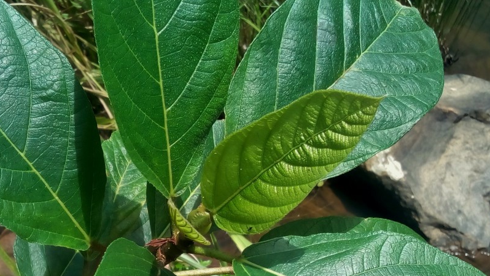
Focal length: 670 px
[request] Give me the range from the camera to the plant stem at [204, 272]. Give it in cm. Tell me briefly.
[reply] Around 35.7 cm.
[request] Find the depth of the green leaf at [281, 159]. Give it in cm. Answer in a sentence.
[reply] It's 30.3 cm away.
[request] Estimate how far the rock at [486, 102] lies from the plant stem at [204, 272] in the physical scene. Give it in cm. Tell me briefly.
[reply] Roughly 89.6 cm.
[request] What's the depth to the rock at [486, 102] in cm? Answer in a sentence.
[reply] That's 107.5 cm.
